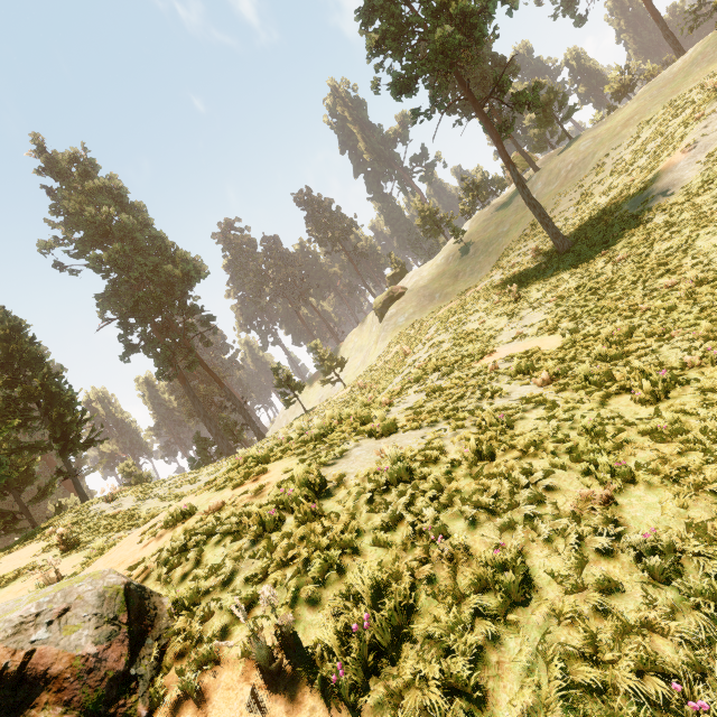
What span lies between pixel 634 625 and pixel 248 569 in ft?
13.2

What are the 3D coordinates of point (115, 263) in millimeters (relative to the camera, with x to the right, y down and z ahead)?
(-24568, -9589, 36312)

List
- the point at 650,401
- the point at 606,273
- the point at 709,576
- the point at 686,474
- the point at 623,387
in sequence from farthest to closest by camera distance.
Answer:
the point at 606,273, the point at 623,387, the point at 650,401, the point at 686,474, the point at 709,576

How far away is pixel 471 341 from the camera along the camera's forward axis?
15281 mm

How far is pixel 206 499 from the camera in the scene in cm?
699

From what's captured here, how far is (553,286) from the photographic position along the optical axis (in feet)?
53.0

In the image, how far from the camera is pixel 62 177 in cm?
4050

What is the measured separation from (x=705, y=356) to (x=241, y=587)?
861 cm

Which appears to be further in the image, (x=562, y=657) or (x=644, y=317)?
(x=644, y=317)

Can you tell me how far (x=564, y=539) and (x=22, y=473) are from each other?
37652 mm

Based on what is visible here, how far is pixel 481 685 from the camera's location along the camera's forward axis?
290 centimetres

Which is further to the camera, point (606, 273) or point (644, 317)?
point (606, 273)

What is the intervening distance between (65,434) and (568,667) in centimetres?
2902

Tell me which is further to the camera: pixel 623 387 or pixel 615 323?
pixel 615 323

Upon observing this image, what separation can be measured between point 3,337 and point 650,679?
3469 cm

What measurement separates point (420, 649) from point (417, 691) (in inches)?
12.7

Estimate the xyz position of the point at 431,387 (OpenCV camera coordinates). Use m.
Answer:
(2.16, 0.84, 10.53)

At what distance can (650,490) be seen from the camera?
417 centimetres

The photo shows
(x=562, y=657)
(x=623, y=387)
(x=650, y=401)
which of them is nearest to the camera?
(x=562, y=657)

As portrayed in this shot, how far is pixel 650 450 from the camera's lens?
479cm

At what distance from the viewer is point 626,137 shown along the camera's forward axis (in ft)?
91.2

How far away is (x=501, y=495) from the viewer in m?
4.61

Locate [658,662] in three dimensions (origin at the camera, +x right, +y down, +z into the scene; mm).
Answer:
(2242, 2275, 2682)
